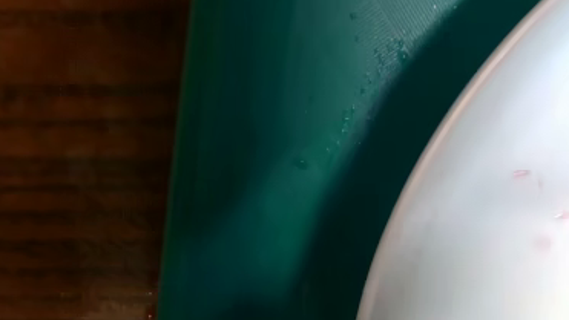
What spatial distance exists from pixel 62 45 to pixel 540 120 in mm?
84

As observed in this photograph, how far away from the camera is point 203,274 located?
97 millimetres

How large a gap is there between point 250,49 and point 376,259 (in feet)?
0.146

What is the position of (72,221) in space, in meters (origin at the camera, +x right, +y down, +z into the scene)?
(-0.038, 0.011, 0.096)

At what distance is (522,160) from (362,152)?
0.098ft

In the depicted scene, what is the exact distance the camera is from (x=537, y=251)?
92mm

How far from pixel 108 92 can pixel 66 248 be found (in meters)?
0.030

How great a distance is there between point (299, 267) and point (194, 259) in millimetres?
20

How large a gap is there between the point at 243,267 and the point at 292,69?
0.038 metres

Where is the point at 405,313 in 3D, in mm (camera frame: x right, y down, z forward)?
(24, 30, 94)

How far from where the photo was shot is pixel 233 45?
8.8 centimetres

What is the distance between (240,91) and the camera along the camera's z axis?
89 mm

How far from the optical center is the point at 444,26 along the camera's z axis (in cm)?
8.5

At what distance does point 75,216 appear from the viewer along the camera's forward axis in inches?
3.77

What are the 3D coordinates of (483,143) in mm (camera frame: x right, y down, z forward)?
(36, -3, 87)

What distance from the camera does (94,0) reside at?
0.087 meters

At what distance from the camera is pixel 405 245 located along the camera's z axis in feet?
0.299

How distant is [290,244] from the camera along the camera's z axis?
0.095 metres
